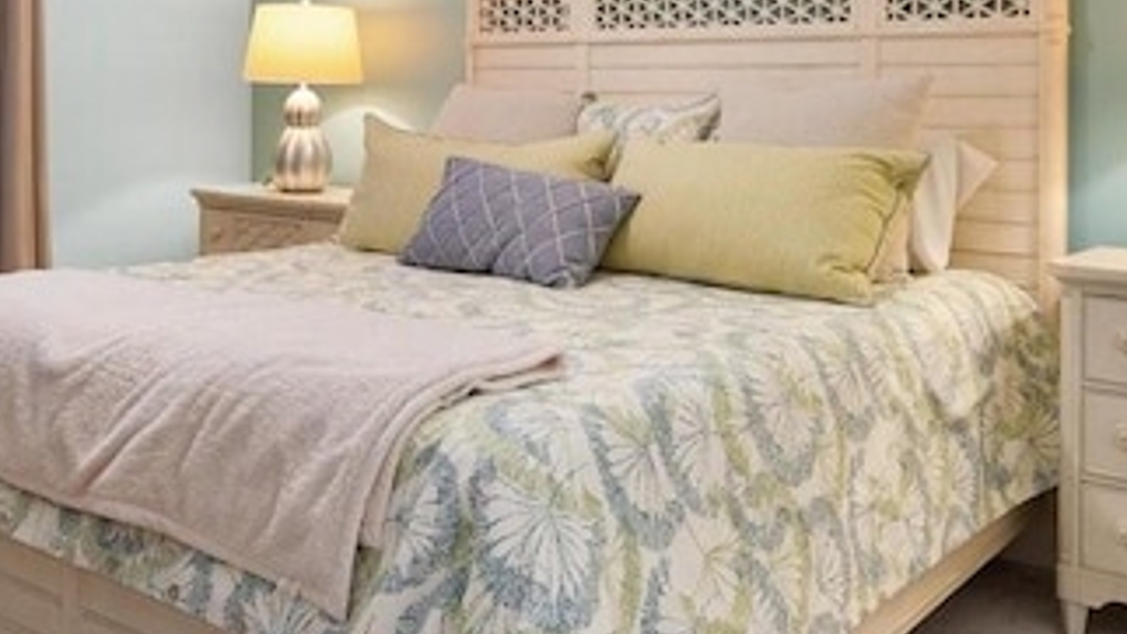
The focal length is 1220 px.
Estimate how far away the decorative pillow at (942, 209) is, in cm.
303.5
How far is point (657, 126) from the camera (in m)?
3.342
